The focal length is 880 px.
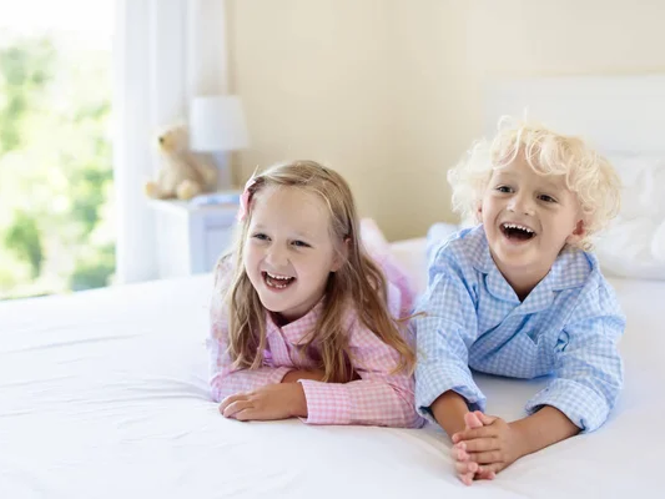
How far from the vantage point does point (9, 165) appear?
3.41m

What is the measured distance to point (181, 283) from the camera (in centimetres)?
233

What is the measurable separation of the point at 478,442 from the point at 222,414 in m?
0.44

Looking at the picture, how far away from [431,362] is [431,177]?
2216 millimetres

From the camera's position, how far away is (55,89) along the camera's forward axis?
3.42 m

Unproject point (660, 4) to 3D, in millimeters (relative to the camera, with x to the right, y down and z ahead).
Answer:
(1016, -759, 2710)

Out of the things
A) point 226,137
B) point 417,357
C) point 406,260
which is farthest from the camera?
point 226,137

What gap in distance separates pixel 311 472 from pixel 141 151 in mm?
2378

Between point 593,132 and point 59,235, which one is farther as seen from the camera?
point 59,235

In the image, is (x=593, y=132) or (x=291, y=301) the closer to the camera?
(x=291, y=301)

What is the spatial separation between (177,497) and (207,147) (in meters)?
2.23

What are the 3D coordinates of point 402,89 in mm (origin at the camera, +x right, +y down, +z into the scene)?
(298, -683, 3731)

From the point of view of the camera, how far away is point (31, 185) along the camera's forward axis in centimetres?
345

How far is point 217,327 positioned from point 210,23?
6.71ft

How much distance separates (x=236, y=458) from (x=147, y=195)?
217 centimetres

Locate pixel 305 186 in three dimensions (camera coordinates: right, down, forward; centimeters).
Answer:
(-5, -11, 154)

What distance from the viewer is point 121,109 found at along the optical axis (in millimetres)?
3333

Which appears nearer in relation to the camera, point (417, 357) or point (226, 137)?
point (417, 357)

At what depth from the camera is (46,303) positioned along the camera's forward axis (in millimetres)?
2126

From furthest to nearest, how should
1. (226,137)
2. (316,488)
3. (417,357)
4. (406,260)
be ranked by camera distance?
(226,137) → (406,260) → (417,357) → (316,488)

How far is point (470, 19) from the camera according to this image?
11.0ft

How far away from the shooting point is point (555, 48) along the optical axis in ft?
9.97

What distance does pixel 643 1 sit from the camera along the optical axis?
2.75 metres
